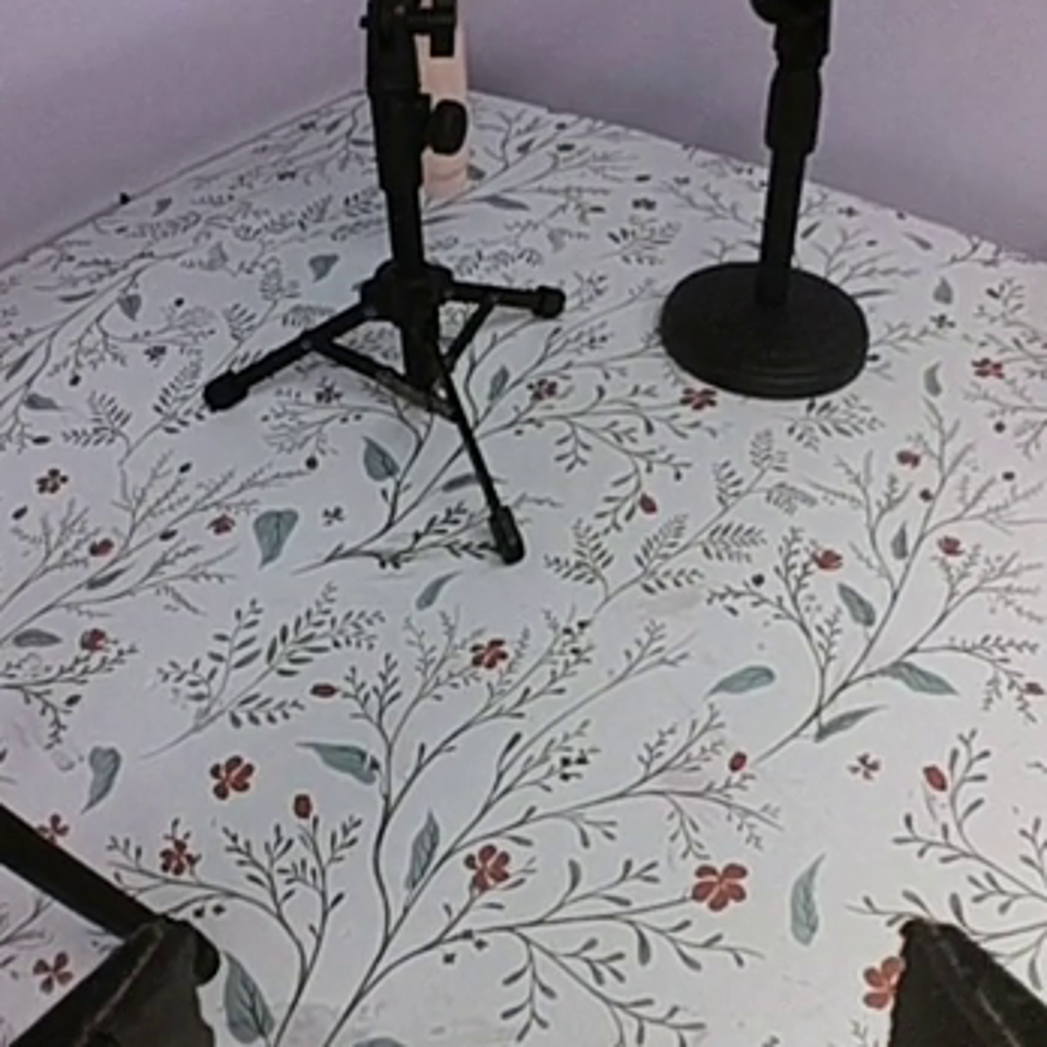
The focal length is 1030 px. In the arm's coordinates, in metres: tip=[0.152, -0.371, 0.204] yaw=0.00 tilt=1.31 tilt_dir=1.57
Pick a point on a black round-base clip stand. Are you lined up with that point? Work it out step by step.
Black round-base clip stand: at (756, 329)
Going straight down, the gripper lands: below the image
Offset right in the image: about 0.108 m
Offset up in the image: about 0.396 m
Image right, in the arm's axes = (cos(yaw), sin(yaw)) = (cos(0.00), sin(0.00)) = (1.000, 0.000)
Image up, in the arm's axes = (-sin(yaw), cos(yaw)) = (0.000, 1.000)
Move = offset right * image right + offset up * image up = 0.108 * (1.000, 0.000) + 0.396 * (0.000, 1.000) = (0.108, 0.396) m
Target = tip + move = (0.152, -0.371) + (0.108, 0.396) = (0.260, 0.025) m
Length of the move = sqrt(0.108^2 + 0.396^2) = 0.410 m
Lined up (within 0.02 m)? 0.410 >= 0.02, so no
